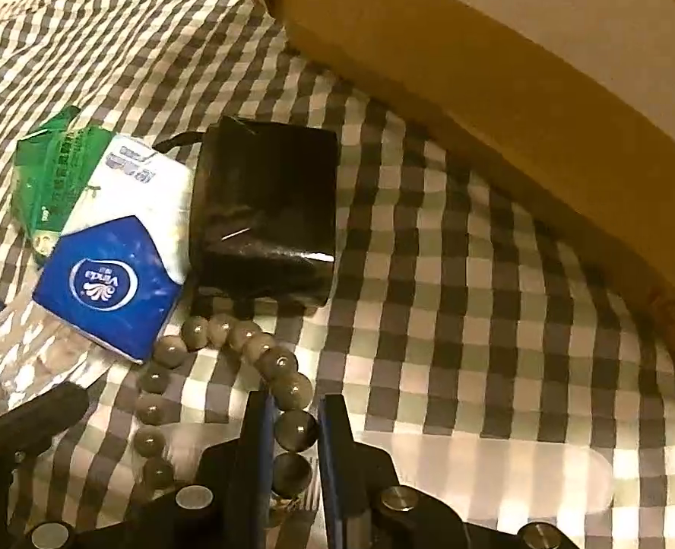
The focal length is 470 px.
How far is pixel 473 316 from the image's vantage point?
15.6cm

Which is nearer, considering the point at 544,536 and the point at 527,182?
the point at 544,536

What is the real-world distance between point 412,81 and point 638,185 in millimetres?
87

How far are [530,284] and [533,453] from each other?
5.8 cm

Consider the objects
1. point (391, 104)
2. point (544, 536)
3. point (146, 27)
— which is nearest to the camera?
point (544, 536)

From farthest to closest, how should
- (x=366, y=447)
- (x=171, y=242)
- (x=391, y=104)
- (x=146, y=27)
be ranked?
1. (x=146, y=27)
2. (x=391, y=104)
3. (x=171, y=242)
4. (x=366, y=447)

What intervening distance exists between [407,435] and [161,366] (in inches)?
3.59

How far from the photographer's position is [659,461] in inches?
4.60

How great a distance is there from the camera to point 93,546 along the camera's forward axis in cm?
6.3

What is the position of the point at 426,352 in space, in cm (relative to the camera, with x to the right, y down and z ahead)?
(3.0, 2.6, 15.3)

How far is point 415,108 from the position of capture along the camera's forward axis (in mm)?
175

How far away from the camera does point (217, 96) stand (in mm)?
235

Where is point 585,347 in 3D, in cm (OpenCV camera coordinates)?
(8.5, 2.4, 14.3)

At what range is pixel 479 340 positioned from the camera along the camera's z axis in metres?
0.152

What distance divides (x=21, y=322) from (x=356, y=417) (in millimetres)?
149

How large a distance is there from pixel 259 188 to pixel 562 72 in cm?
10.3

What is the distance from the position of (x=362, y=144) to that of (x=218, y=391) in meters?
0.118

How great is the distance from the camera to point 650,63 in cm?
7.5

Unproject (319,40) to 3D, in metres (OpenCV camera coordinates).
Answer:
(-0.006, -0.103, 0.190)

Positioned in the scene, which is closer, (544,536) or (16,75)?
(544,536)

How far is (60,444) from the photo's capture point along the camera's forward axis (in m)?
0.152

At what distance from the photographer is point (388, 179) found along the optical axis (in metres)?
0.188
